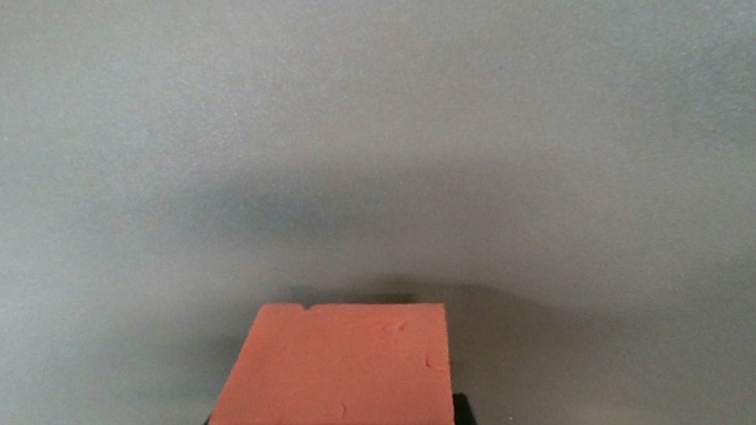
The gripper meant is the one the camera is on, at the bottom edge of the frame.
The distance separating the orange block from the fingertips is 1.3 inches.
